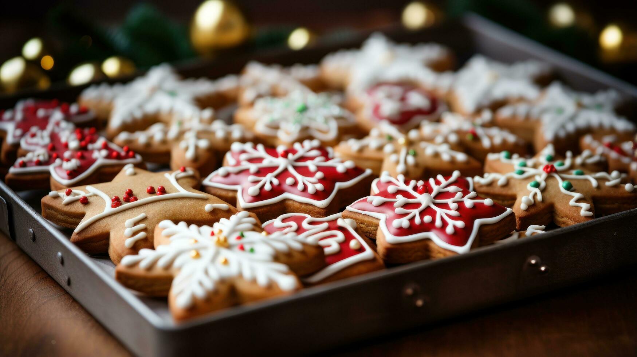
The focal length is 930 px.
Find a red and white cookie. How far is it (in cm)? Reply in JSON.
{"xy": [428, 218], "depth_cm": 39.9}
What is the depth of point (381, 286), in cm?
35.3
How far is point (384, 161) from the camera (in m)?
0.468
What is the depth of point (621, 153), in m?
0.477
